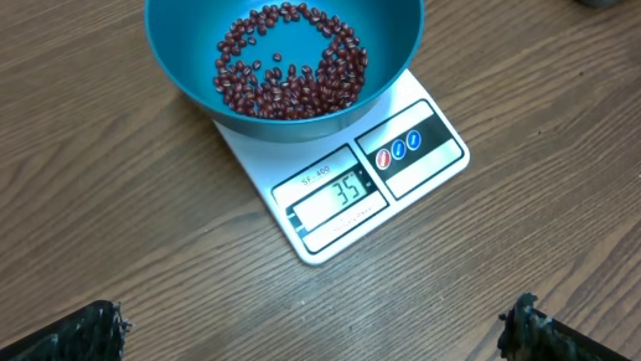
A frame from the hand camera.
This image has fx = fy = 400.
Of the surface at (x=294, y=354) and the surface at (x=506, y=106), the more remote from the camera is the surface at (x=506, y=106).
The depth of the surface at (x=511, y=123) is 33.6 cm.
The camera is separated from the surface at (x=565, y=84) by 35.1 cm.
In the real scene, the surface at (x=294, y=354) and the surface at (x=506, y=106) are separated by 26.2 cm, point to point.
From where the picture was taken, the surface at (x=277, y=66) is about 29.8 cm away.
